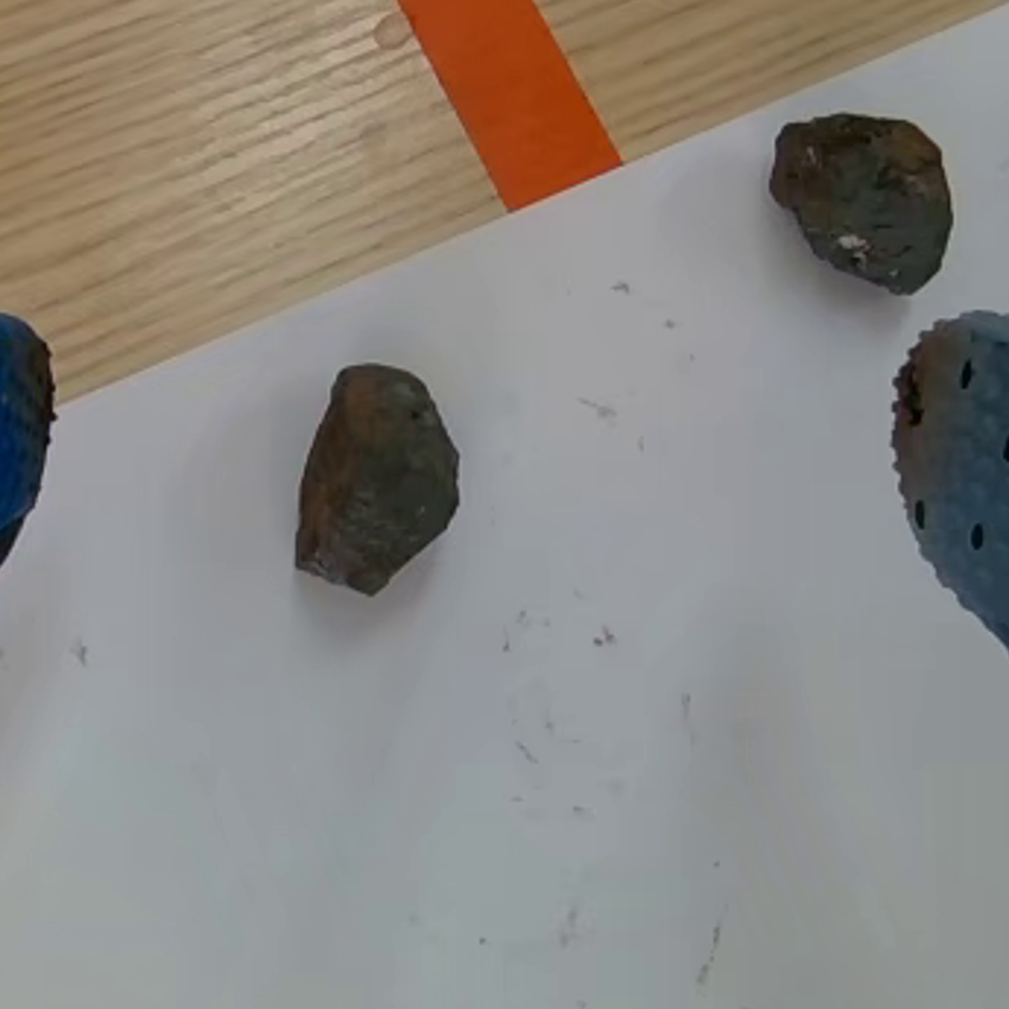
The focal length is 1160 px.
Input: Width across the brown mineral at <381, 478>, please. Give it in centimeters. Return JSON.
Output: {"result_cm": 2.0}
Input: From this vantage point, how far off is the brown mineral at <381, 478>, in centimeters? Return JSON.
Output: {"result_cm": 13.2}
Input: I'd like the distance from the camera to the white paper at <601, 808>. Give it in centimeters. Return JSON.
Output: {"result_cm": 14.7}
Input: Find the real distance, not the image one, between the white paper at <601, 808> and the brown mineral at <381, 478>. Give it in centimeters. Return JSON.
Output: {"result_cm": 5.4}
